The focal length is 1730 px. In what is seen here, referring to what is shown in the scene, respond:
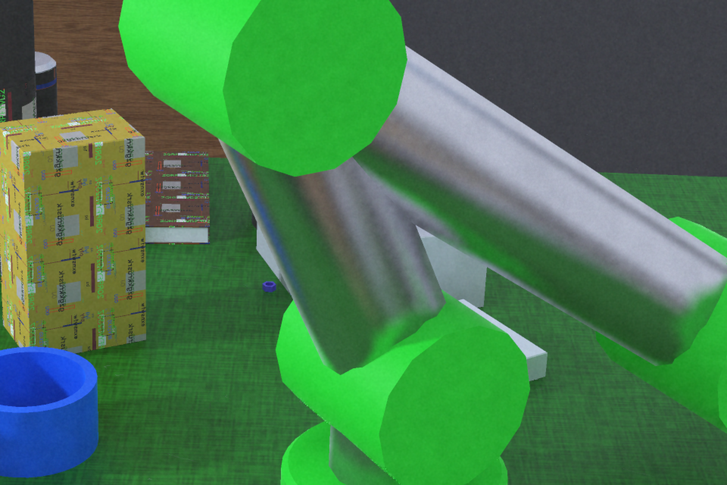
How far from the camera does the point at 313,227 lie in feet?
3.089

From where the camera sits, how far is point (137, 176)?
48.97 inches

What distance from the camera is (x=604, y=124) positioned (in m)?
3.758

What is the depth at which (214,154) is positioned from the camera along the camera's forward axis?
2751 mm

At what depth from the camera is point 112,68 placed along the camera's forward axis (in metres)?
2.691

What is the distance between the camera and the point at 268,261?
1432 millimetres

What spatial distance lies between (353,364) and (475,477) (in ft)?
0.418

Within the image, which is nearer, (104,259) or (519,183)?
(519,183)

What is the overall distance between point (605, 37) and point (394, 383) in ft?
11.423

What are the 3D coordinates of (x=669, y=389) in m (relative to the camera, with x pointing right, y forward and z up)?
(0.196, 1.106, -0.094)

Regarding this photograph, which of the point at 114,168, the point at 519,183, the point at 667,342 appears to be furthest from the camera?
the point at 114,168

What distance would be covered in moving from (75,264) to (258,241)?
9.42 inches

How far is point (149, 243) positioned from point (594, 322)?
52.3 cm

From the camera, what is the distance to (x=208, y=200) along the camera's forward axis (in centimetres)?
151.4

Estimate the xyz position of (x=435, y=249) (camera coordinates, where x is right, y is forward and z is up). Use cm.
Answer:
(5.6, 134.2, -0.6)

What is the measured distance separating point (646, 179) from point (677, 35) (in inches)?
111.60

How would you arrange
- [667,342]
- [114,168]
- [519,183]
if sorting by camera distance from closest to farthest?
[519,183], [667,342], [114,168]

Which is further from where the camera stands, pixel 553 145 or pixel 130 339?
pixel 130 339

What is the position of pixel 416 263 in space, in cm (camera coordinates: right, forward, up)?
(3.0, 98.7, -1.2)

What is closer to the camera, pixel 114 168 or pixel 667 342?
pixel 667 342

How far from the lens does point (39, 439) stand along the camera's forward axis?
110.8 centimetres

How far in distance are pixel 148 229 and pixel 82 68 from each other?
1.283 metres

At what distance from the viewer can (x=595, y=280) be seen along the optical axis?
1.018m
